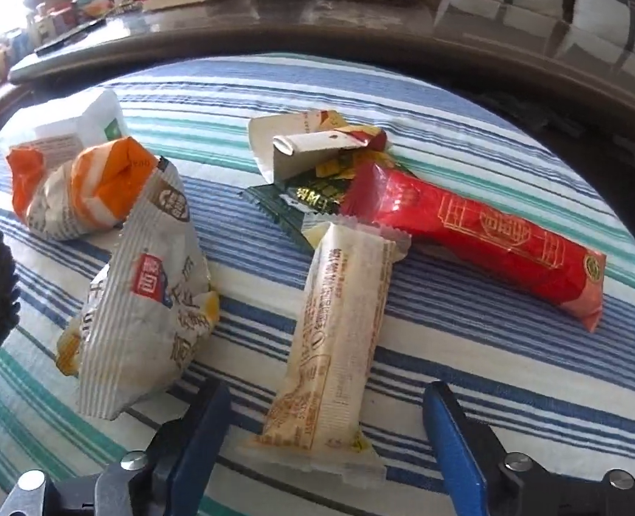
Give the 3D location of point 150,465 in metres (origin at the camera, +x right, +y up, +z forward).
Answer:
(-0.038, -0.045, 0.069)

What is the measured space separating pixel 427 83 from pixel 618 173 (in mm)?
585

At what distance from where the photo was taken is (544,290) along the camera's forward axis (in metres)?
0.13

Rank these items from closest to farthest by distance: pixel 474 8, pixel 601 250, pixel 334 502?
pixel 334 502
pixel 601 250
pixel 474 8

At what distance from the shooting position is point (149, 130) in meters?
0.26

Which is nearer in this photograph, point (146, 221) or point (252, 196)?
point (146, 221)

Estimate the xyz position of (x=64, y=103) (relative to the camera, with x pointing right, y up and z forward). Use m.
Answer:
(-0.153, 0.098, 0.176)

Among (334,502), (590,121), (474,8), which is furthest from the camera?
(474,8)

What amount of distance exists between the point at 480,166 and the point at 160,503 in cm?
23.5

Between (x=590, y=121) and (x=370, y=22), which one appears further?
(x=370, y=22)

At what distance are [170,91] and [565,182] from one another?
1.103 ft

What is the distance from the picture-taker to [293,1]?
47.9 cm

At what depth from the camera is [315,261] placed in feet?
0.42

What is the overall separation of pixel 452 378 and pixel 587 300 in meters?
0.07

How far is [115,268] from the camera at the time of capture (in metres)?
0.09

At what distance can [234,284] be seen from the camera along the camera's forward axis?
15.4cm

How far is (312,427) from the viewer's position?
9.5 cm

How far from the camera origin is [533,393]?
0.12 metres

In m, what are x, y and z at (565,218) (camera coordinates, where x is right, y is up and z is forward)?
(0.147, 0.027, 0.188)

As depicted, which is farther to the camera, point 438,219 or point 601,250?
point 601,250

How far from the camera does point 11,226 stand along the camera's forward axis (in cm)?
18.9

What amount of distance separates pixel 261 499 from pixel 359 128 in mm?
175

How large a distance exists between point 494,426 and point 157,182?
0.471 feet
